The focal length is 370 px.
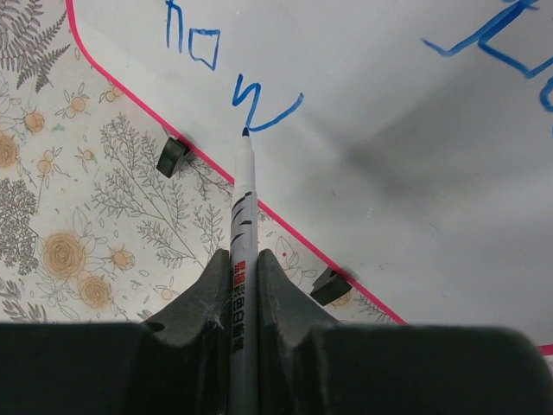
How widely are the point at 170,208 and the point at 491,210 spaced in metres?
0.22

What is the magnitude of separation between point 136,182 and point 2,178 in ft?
0.41

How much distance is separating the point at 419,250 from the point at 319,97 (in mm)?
96

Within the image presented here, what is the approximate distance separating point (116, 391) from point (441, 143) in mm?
157

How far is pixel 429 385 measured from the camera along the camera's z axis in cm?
3.1

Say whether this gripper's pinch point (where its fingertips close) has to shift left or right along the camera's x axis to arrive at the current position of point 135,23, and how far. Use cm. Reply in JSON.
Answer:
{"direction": "left", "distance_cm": 7.0}

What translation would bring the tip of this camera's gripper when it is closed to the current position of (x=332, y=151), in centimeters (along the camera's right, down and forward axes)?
(4.1, -4.8, 4.4)

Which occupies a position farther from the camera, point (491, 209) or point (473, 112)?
point (491, 209)

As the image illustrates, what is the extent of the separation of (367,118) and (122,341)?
0.16 meters

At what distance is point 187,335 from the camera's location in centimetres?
6.5

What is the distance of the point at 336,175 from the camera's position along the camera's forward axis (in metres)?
0.20

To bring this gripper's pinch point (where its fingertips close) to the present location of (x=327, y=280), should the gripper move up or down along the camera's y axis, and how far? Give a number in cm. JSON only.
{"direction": "down", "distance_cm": 3.0}

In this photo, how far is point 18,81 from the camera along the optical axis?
30.1 centimetres

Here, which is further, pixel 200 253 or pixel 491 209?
pixel 200 253

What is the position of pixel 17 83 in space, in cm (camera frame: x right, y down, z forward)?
(-22.1, -10.6, 30.1)

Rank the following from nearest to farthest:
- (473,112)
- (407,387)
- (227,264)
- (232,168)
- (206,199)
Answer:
(407,387)
(227,264)
(473,112)
(232,168)
(206,199)

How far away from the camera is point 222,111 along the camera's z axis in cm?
22.0

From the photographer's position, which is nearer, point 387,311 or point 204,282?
point 204,282

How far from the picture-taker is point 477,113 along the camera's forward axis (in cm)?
14.3

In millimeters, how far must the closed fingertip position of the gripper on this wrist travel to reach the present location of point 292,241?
138

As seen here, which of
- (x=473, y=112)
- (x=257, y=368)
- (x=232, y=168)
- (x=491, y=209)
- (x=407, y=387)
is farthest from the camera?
(x=232, y=168)

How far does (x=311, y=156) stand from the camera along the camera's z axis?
203mm

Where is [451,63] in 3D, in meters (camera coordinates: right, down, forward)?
(0.061, -0.051, 0.137)

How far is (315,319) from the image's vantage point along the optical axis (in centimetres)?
8.0

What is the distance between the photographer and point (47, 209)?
0.992 feet

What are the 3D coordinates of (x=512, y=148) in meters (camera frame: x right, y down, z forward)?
(0.086, -0.022, 0.144)

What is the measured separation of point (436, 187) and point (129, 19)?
19.2 cm
